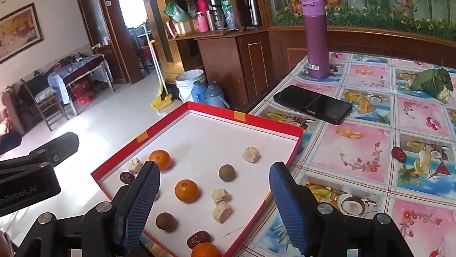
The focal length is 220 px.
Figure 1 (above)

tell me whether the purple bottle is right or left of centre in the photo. Right.
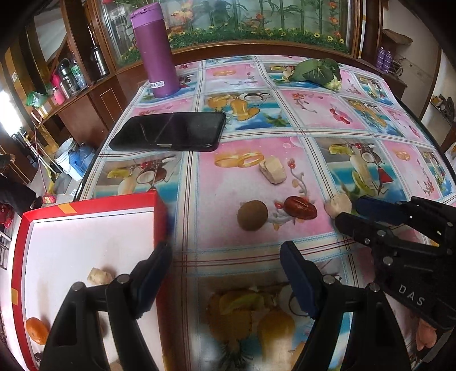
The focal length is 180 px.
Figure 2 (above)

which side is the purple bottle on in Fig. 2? Left.
